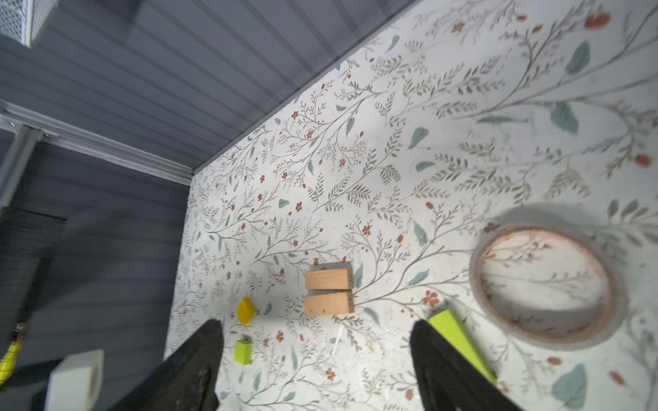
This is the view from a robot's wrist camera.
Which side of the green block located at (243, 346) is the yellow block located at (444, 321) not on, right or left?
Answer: left
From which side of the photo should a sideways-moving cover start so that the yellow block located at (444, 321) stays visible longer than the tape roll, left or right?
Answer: right
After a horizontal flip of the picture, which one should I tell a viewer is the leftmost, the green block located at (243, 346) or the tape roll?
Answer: the tape roll
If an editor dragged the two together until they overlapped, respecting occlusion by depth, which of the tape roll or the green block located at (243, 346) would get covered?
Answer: the green block
